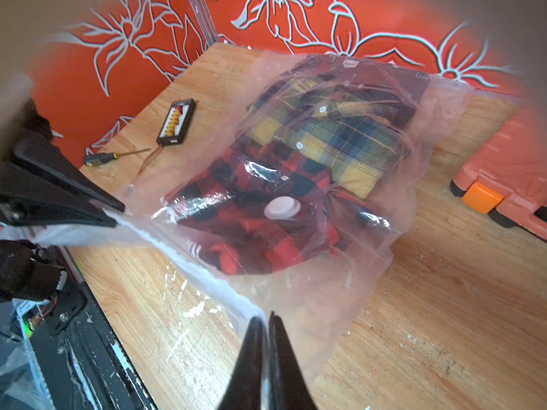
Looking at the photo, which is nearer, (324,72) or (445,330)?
(445,330)

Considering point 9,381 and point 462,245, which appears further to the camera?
point 9,381

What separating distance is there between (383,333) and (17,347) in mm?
636

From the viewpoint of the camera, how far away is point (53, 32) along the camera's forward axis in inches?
20.41

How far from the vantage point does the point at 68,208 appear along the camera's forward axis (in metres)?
0.171

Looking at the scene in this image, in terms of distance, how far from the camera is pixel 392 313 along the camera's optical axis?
12.29 inches

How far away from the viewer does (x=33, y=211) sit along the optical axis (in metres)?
0.163

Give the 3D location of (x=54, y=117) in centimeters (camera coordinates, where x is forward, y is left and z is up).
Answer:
(57.8, 57.5, 21.5)

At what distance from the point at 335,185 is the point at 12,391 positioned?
2.067 ft

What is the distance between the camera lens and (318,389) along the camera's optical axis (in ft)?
0.204

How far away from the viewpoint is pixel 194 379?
32.9cm

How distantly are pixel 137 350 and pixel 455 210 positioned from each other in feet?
1.756

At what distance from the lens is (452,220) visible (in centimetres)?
34.9

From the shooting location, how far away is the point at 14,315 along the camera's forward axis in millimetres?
450

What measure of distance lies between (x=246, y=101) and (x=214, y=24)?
0.388 meters

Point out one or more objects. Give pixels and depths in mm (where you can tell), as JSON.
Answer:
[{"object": "vacuum bag", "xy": [417, 149]}, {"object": "screwdriver", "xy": [111, 156], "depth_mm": 611}, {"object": "yellow plaid shirt", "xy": [335, 141], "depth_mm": 369}]

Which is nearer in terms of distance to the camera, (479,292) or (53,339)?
(479,292)

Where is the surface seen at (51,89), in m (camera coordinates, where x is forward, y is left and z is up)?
(0.554, 0.559, 0.272)
